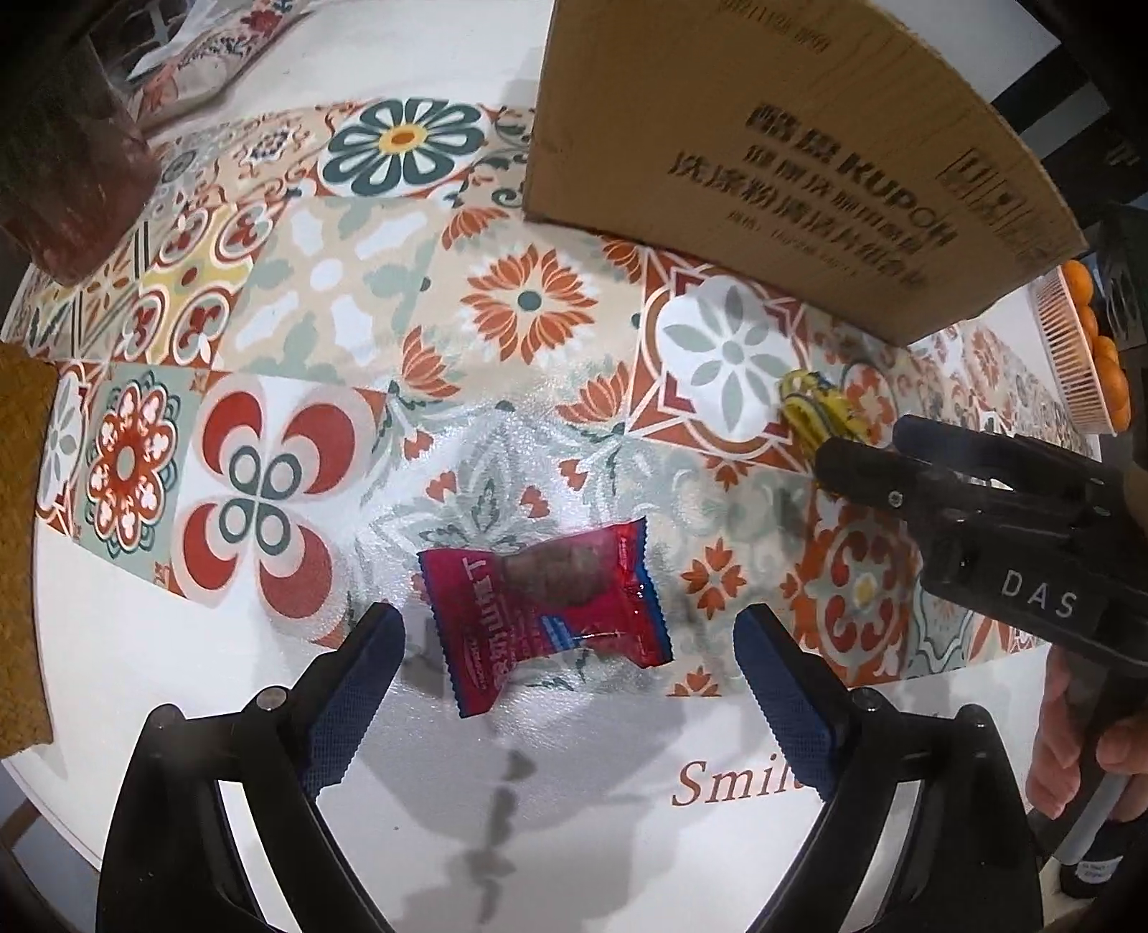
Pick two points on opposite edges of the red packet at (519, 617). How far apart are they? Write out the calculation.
Physical size ≈ 7.1 cm
Edge pixels: (439, 635), (654, 588)
Apparent size = √((654 − 439)² + (635 − 588)²) = 220 px
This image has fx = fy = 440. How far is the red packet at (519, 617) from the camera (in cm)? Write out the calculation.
Distance from the camera = focal length × physical size / apparent size = 440 × 7.1 / 220 = 14.2 cm
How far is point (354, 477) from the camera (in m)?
0.15
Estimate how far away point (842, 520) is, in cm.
18.2
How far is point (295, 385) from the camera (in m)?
0.15
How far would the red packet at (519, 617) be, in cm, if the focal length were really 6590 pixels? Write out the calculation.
Distance from the camera = focal length × physical size / apparent size = 6590 × 7.1 / 220 = 212.7 cm
